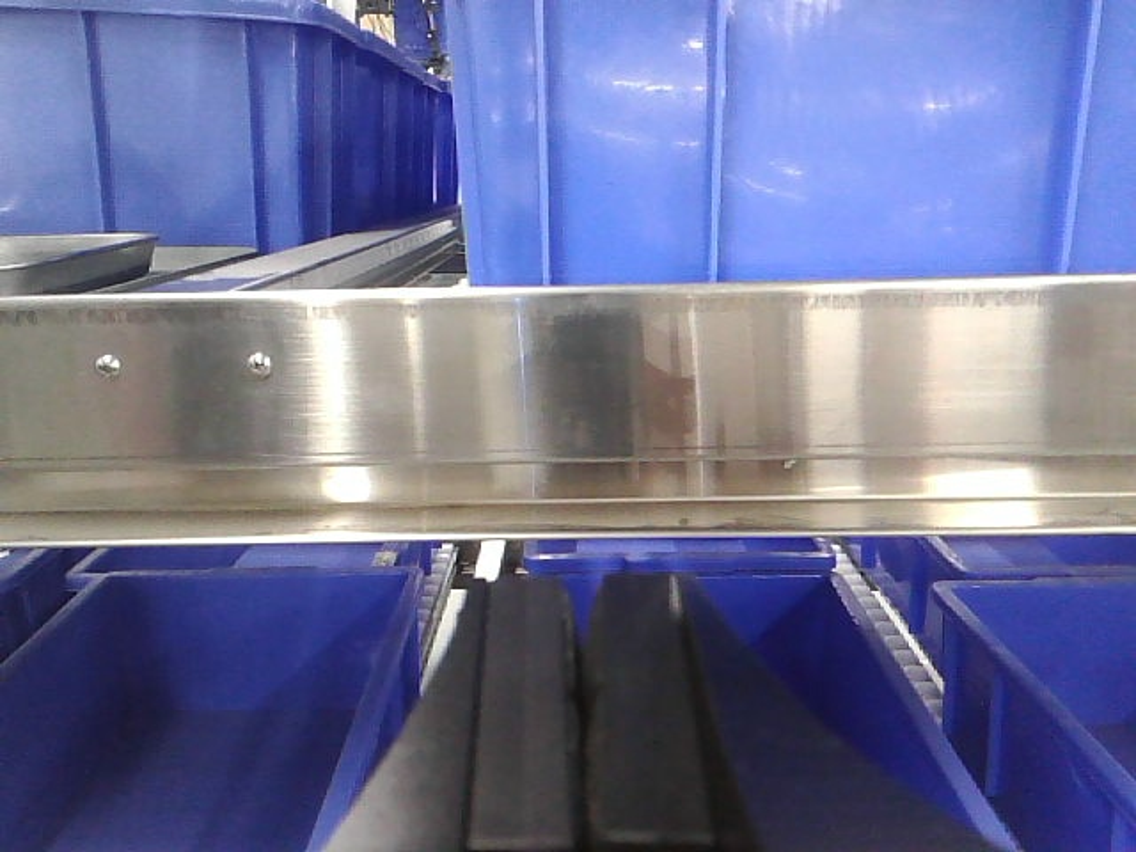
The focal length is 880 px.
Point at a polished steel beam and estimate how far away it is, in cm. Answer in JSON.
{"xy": [906, 407], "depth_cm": 33.1}
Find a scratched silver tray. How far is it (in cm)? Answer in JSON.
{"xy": [109, 258], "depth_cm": 47.3}
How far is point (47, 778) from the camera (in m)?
0.820
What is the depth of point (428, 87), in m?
0.886
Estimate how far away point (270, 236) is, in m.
0.599
